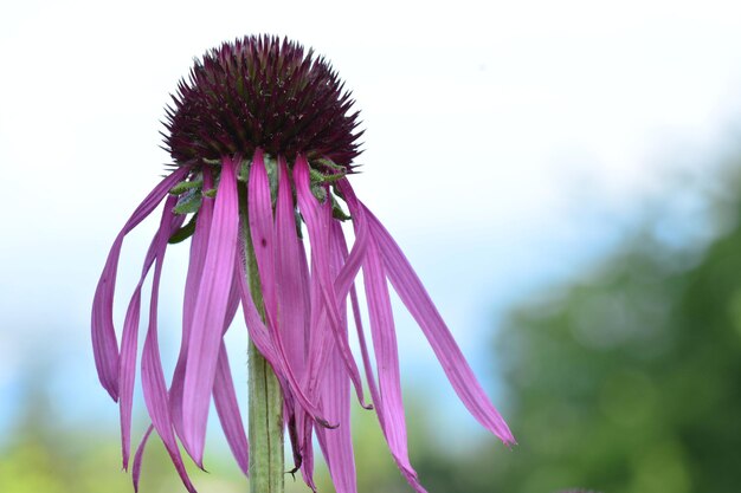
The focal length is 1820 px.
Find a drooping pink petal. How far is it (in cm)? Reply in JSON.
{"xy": [211, 312], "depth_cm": 27.4}
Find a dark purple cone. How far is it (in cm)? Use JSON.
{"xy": [262, 104], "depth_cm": 30.3}
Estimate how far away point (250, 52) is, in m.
0.313
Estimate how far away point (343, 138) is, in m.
0.307
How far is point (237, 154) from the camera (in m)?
0.296
